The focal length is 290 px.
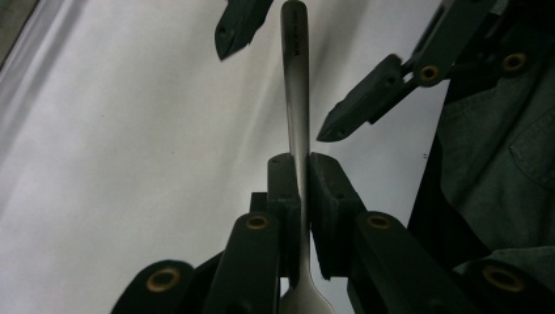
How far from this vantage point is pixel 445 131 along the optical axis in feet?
0.768

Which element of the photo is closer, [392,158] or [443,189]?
[392,158]

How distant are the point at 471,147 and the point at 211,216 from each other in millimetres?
215

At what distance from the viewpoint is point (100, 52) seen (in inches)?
6.72

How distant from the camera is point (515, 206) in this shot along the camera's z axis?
0.718 feet

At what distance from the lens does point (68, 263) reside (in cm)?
15.5

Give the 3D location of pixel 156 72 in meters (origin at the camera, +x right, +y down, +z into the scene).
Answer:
(-0.073, -0.051, 0.171)

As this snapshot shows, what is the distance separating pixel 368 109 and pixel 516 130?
0.670 ft

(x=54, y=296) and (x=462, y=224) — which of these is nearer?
(x=54, y=296)

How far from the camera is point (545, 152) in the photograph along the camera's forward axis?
223 millimetres

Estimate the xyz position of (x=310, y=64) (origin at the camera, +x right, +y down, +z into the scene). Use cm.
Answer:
(2.1, -5.7, 17.5)

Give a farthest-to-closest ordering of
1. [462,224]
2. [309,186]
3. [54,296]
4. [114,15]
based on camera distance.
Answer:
[462,224], [114,15], [54,296], [309,186]

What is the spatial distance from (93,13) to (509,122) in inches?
12.62

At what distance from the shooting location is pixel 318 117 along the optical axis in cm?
17.1

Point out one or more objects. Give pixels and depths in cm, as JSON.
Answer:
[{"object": "slim metal utensil", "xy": [296, 84], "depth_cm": 10.1}]

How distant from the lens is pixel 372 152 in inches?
6.67

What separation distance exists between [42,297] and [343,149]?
18.5 cm

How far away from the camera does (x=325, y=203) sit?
0.246 feet
